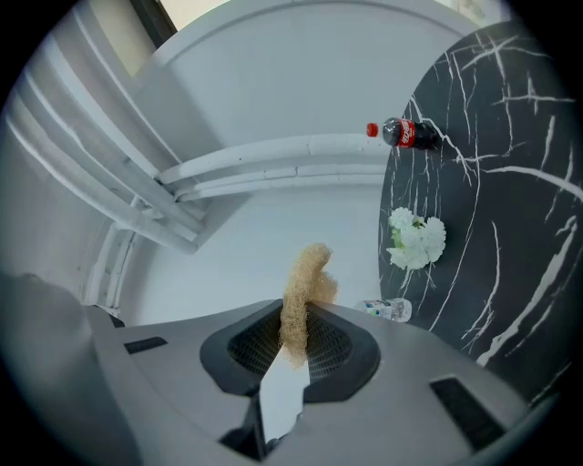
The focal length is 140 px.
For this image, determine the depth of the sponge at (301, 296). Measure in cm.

approx. 9.7 cm

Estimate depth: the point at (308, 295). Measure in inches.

approx. 3.9 in

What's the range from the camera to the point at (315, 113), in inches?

approx. 19.4 in

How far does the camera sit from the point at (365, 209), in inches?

approx. 33.7 in

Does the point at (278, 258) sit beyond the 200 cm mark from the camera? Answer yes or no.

no

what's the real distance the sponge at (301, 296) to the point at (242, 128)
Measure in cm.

approx. 80.5 cm

